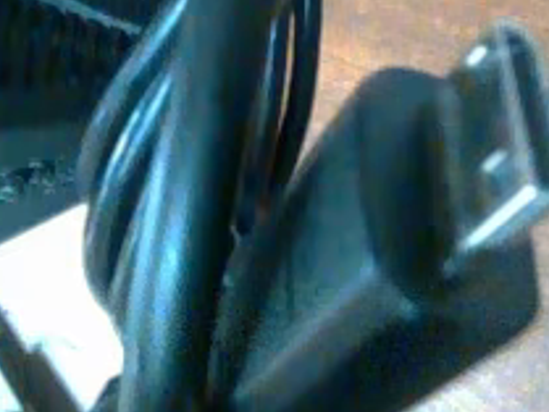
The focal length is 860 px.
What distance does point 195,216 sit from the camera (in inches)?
2.84

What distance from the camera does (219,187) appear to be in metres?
0.072

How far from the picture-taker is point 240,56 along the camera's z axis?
69mm

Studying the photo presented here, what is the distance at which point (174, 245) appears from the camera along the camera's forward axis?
7.3 cm

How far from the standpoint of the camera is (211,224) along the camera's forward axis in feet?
0.238

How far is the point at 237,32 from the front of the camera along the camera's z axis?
0.069 m

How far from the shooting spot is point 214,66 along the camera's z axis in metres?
0.069

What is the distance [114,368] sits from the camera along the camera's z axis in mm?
489
